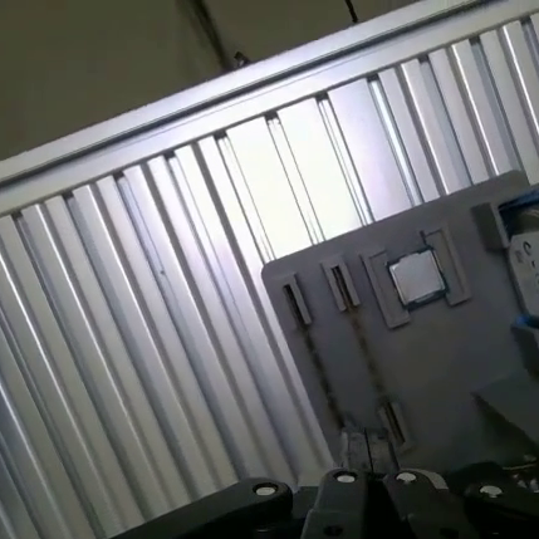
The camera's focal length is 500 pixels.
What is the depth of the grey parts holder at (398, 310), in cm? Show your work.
True size ~ 16.7 cm
Edge pixels: (307, 388), (519, 307)
Size in pixels = sqrt((519 - 307)**2 + (388 - 307)**2) = 227 px
Distance from the camera = focal length * true size / size in pixels = 500 * 16.7 / 227 = 36.8 cm
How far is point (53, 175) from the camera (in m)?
0.353
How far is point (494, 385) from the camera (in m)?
0.366
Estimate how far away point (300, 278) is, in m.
0.357
